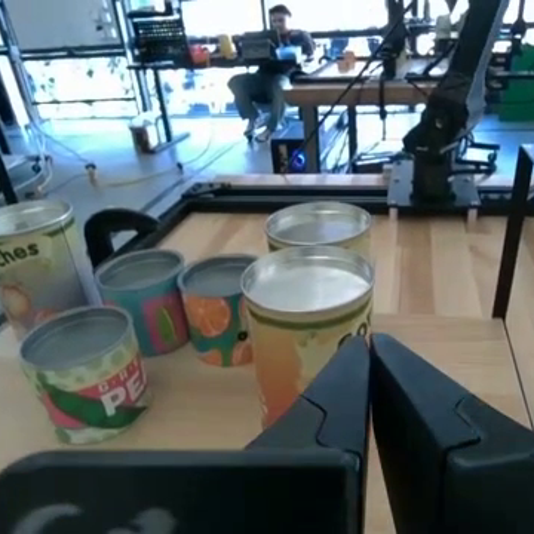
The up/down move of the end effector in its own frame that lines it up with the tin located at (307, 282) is 0.031 meters down.
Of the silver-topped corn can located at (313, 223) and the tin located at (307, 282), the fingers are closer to the tin.
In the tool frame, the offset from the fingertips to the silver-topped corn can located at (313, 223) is 0.015 meters left, 0.020 meters down and 0.202 meters forward.
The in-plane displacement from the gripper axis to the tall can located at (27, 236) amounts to 0.209 meters left and 0.032 meters down.
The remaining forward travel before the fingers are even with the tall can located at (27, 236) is 0.214 meters.
